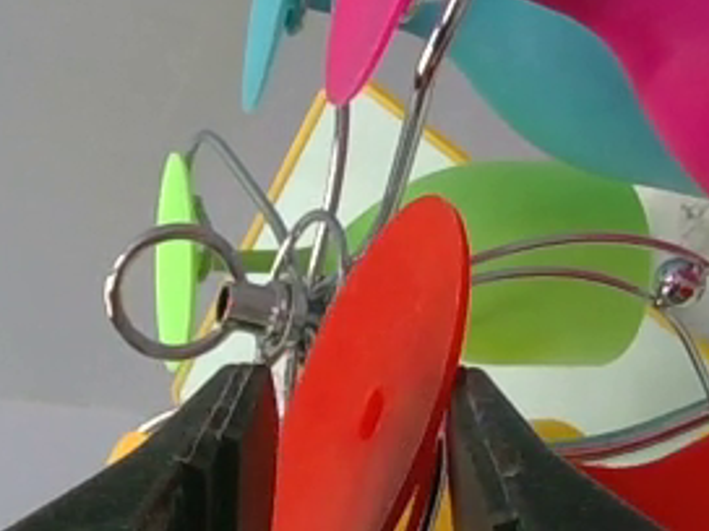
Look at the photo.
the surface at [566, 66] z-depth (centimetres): 30
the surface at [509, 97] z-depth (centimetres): 32
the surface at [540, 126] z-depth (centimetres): 32
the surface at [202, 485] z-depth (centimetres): 10
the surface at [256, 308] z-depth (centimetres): 26
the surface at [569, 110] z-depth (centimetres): 31
